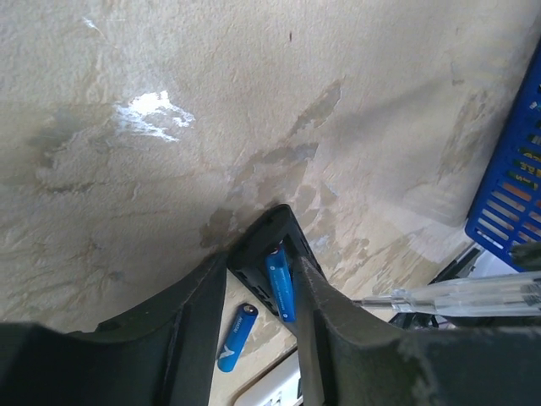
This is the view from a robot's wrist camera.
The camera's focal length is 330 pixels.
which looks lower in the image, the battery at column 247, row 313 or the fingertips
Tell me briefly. In the image, the battery at column 247, row 313 appears lower than the fingertips.
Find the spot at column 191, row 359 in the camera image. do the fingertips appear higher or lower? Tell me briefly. The fingertips are higher in the camera image.
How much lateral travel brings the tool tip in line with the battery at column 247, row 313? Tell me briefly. 0.7 cm to the left.
